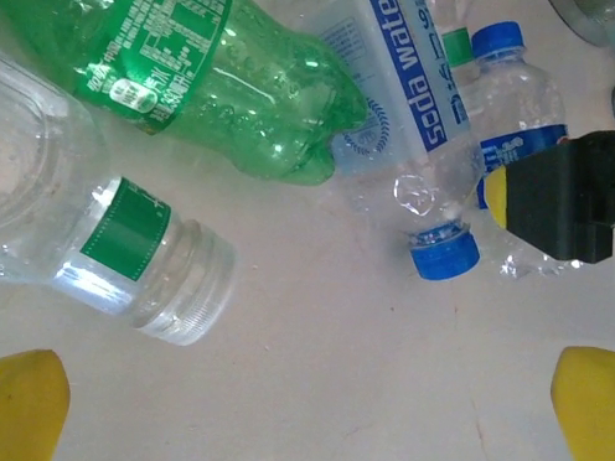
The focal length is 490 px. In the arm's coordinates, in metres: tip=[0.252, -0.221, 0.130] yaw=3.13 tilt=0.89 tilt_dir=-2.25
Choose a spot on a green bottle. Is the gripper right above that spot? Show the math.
Green bottle: at (190, 58)
Where the gripper would land: (157, 343)
Offset right in the image ≈ -0.004 m
Offset up in the image ≈ 0.087 m
Image right, in the arm's axes = (cos(yaw), sin(yaw)) = (cos(3.13), sin(3.13)) = (-1.000, 0.012)
Image up, in the arm's axes = (-sin(yaw), cos(yaw)) = (-0.012, -1.000)
Move = offset right · image right + offset up · image up = -0.004 · (-1.000, 0.012) + 0.087 · (-0.012, -1.000) = (0.003, -0.087) m
Goal = tip + move = (0.252, -0.221) + (0.003, -0.087) = (0.255, -0.308) m
Length of the move = √(0.003² + (-0.087)²) = 0.087 m
Lined up (within 0.02 m)? 0.087 ≥ 0.02, so no
